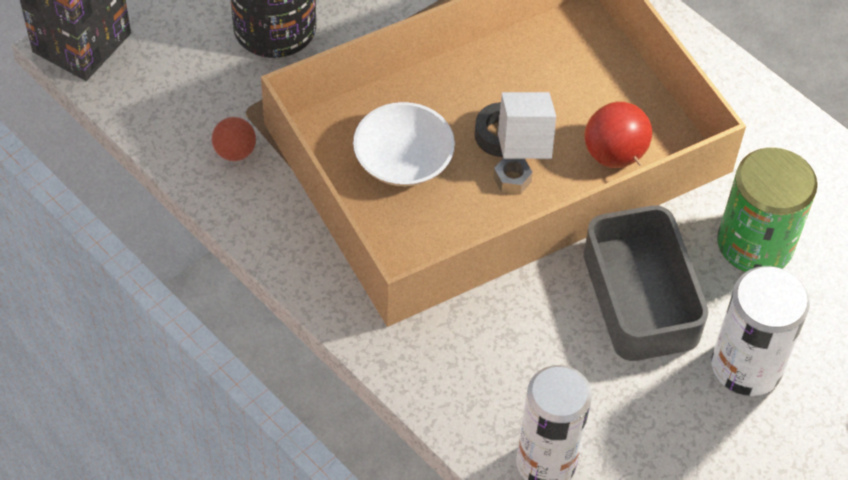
Q1. is the can at (553, 424) further away than 3 meters from cam
(1) Yes (2) No
A1. (2) No

Q2. is the bowl at (403, 144) further away than 3 meters from cam
(1) Yes (2) No
A2. (2) No

Q3. is the point at (683, 110) further away than 4 meters from cam
(1) Yes (2) No
A3. (2) No

Q4. is the block at (526, 125) further away than 0.8 meters from cam
(1) Yes (2) No
A4. (1) Yes

Q5. is the point at (297, 366) further away than 4.7 meters from cam
(1) No (2) Yes
A5. (1) No

